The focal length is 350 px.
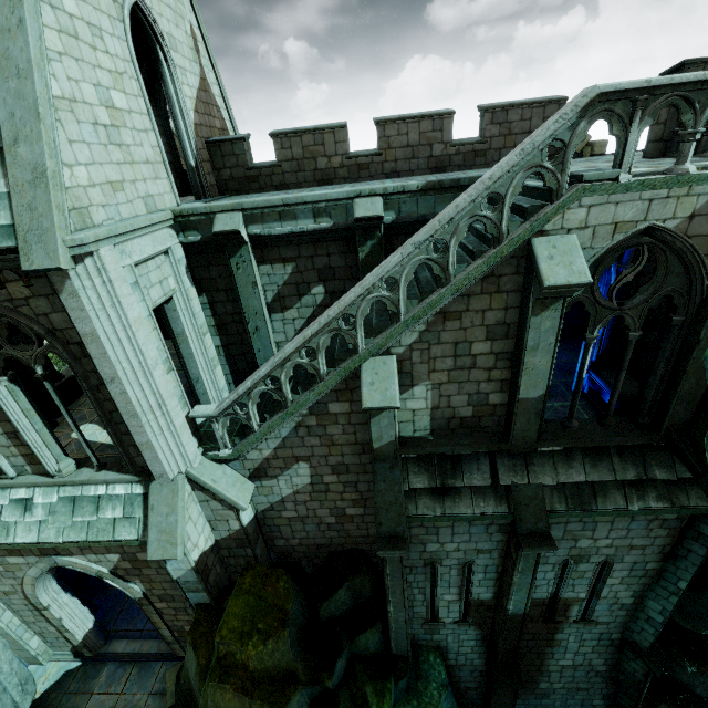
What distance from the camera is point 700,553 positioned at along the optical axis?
27.0 ft

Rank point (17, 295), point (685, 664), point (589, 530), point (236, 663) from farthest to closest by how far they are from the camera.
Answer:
point (685, 664)
point (589, 530)
point (236, 663)
point (17, 295)

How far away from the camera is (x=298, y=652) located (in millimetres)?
8641

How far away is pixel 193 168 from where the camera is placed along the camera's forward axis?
10.5 metres

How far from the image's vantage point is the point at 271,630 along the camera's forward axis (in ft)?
26.9

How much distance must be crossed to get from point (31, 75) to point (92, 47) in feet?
7.20

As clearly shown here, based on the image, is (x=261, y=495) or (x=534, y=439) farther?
(x=261, y=495)

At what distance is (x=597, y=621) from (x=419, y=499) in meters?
7.58

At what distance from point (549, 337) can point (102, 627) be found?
16448 millimetres

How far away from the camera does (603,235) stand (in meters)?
6.01

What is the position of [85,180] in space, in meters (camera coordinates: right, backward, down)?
(-4.78, -6.30, -3.08)

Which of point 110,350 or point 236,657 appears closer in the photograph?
point 110,350

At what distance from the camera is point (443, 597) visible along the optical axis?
33.2 ft

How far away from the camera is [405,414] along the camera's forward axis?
8258 mm

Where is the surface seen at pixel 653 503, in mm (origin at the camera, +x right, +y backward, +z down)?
(6502, -7691, 3257)

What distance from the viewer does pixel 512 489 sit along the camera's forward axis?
800 cm

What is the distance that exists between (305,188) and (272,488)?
9.19m

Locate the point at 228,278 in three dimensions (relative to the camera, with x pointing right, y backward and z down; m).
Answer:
(-3.34, -9.43, -2.02)

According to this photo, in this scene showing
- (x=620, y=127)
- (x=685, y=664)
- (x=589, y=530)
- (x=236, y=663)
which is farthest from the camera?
(x=685, y=664)

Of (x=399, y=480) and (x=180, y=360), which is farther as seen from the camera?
(x=180, y=360)

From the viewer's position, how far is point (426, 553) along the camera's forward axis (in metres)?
9.14

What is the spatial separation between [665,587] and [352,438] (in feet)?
29.6

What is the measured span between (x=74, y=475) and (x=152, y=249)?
5.81 metres
